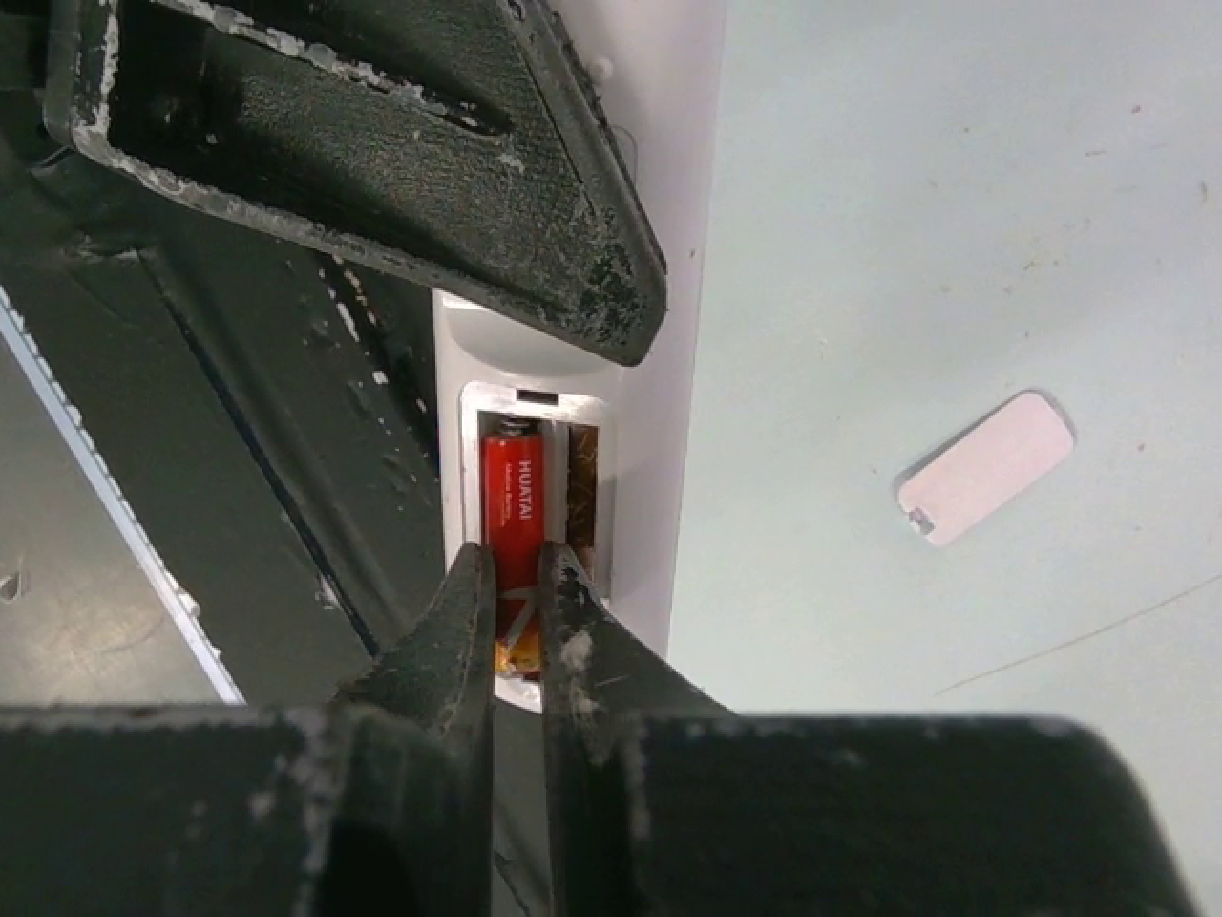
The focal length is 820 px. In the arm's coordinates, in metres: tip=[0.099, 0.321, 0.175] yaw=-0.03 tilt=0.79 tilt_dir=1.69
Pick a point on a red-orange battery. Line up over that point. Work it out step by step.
Red-orange battery: pixel (514, 447)
Where the gripper would land: (586, 464)
Offset right in the picture ≈ 0.000 m
Offset up in the picture ≈ 0.020 m
Picture right, in the arm's axes = (cos(yaw), sin(yaw)) = (cos(-0.03), sin(-0.03)) = (1.000, -0.030)
Picture up, in the arm's axes = (-sin(yaw), cos(yaw)) = (0.030, 1.000)
Move = offset right × picture right + offset up × picture up = 0.000 × (1.000, -0.030) + 0.020 × (0.030, 1.000) = (0.001, 0.020) m
New position = tip + move = (0.099, 0.321) + (0.001, 0.020) = (0.100, 0.341) m
Length of the move = √(0.001² + 0.020²) = 0.02002 m
Lined up already (within 0.02 m)? 0.02002 ≥ 0.02, so no
